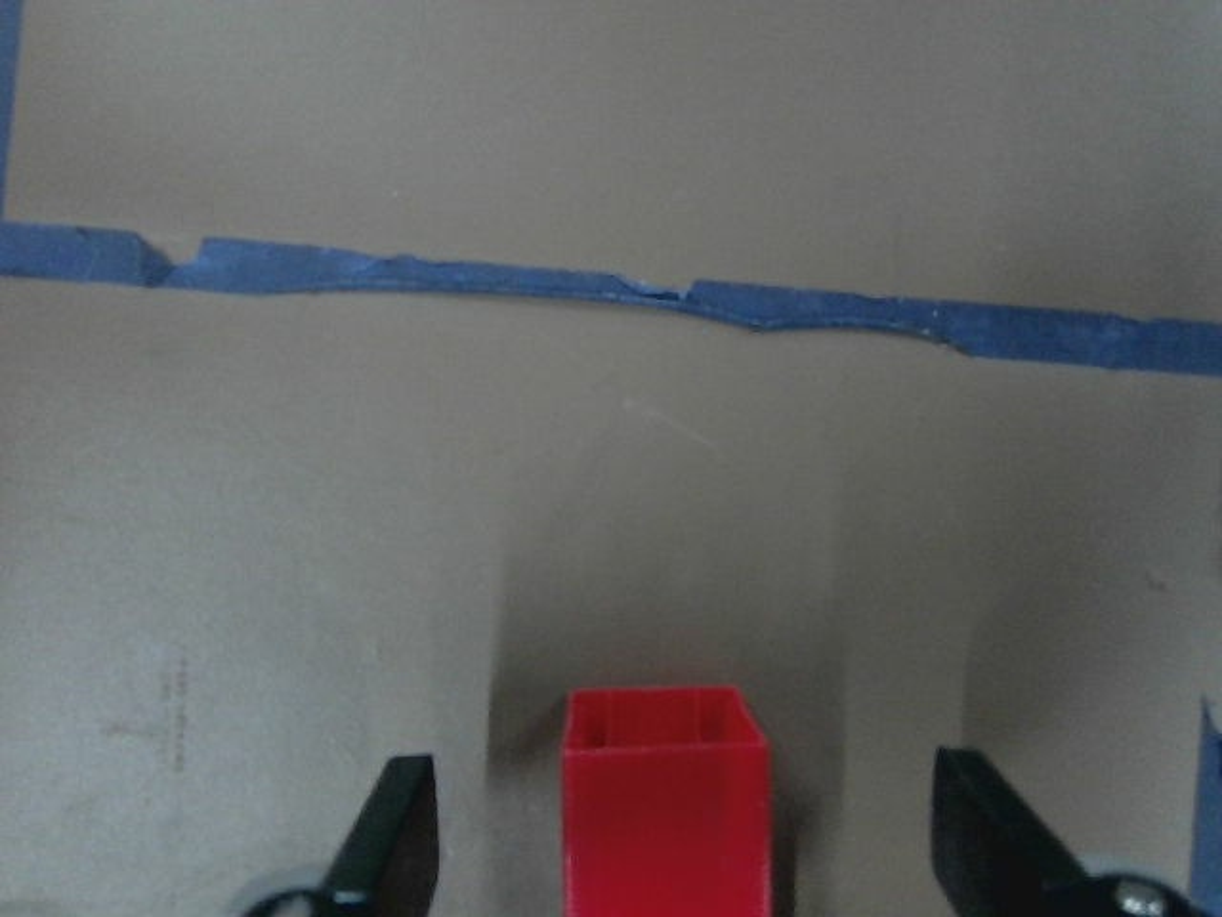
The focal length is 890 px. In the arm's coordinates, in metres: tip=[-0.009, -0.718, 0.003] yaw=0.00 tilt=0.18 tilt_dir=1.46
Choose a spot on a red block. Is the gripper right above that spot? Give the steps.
Red block: pixel (669, 784)
Going straight down, the gripper lands at: (680, 778)
Error right in the image ≈ -0.004 m
Error up in the image ≈ 0.007 m
Image right, in the arm's axes = (cos(yaw), sin(yaw)) = (cos(0.00), sin(0.00)) = (1.000, 0.000)
Image up, in the arm's axes = (-sin(yaw), cos(yaw)) = (0.000, 1.000)
Move = error right * image right + error up * image up = -0.004 * (1.000, 0.000) + 0.007 * (0.000, 1.000) = (-0.004, 0.007) m
Target = tip + move = (-0.009, -0.718) + (-0.004, 0.007) = (-0.013, -0.711) m
Distance to move = sqrt((-0.004)^2 + 0.007^2) = 0.008 m
Lined up (within 0.02 m)? 0.008 < 0.02, so yes
